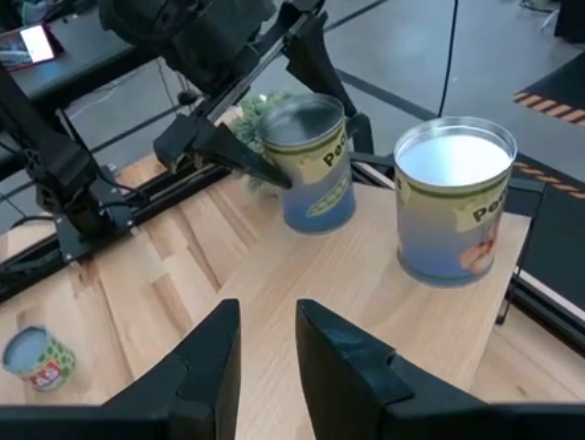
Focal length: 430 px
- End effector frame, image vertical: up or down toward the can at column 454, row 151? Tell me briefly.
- In the picture, up.
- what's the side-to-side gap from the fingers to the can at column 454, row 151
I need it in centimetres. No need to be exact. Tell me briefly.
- From here, 13 centimetres to the right.
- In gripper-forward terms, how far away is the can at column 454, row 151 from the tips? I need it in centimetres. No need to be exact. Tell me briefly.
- Still 17 centimetres.
